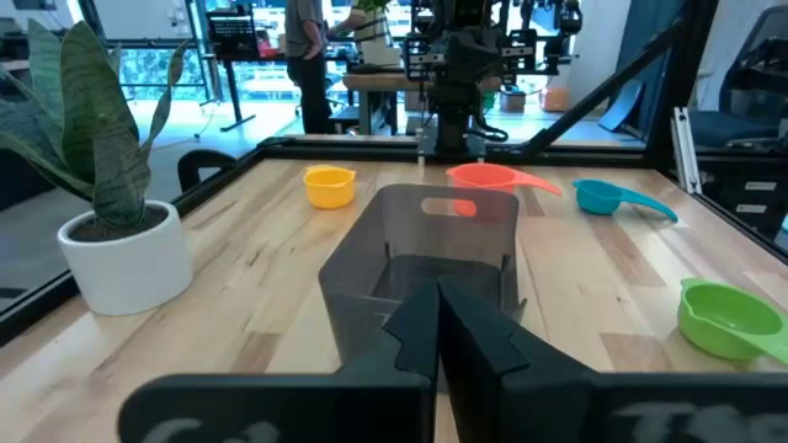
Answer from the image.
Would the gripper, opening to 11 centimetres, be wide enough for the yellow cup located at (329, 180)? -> yep
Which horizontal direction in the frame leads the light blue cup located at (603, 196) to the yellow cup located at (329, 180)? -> left
